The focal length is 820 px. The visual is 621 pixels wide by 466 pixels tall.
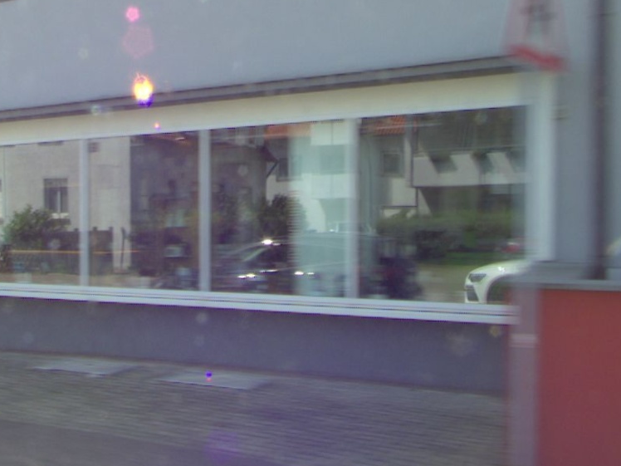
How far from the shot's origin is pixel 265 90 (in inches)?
310

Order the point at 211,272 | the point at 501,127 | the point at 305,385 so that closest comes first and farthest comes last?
1. the point at 305,385
2. the point at 211,272
3. the point at 501,127

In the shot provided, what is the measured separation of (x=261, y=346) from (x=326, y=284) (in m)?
0.97

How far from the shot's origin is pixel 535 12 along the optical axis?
172 inches

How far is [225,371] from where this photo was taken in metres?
8.32

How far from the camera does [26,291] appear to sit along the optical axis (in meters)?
9.55

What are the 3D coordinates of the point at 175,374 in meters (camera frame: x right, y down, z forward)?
(-1.38, 1.39, 8.21)

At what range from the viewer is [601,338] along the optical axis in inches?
181

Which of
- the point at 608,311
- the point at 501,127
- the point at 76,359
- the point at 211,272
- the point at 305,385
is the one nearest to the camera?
the point at 608,311

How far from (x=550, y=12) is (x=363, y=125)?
135 inches

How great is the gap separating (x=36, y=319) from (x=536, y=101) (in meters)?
6.10

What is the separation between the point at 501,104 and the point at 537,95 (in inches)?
11.4

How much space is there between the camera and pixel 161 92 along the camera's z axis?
8.72 metres

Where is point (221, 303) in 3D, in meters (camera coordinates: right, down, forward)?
(-0.94, 0.71, 8.40)

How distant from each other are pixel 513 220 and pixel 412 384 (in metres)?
3.38

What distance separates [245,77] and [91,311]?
10.5ft

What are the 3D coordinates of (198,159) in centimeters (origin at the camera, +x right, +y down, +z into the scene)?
(-141, -89, 1013)

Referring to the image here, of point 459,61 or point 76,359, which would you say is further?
point 76,359

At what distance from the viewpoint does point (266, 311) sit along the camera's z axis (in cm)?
824

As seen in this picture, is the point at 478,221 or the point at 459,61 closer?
the point at 459,61

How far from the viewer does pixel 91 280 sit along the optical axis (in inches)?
363

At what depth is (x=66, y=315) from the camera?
9477 millimetres

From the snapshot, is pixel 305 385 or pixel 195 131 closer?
pixel 305 385
